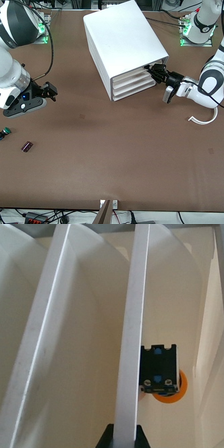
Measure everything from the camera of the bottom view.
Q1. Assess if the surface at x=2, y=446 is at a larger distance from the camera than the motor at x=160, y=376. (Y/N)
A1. N.

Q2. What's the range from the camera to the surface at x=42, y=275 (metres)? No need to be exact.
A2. Roughly 0.20 metres.

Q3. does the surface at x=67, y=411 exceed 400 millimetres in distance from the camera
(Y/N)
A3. N.

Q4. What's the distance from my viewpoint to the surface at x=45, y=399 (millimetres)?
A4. Roughly 185 millimetres from the viewpoint.

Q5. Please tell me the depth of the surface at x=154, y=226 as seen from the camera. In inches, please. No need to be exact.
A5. 8 inches.

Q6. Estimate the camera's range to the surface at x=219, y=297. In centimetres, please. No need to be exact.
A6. Its depth is about 22 centimetres.

